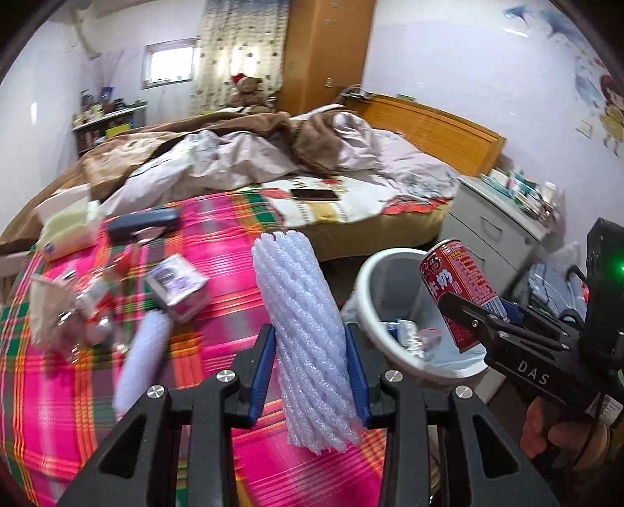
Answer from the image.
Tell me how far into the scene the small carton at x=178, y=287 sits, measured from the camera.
8.8 in
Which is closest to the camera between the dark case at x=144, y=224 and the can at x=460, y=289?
the can
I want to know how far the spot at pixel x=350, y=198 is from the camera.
31.2 in
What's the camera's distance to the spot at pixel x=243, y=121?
30.4 in
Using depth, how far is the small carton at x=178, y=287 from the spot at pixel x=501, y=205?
36.2 in
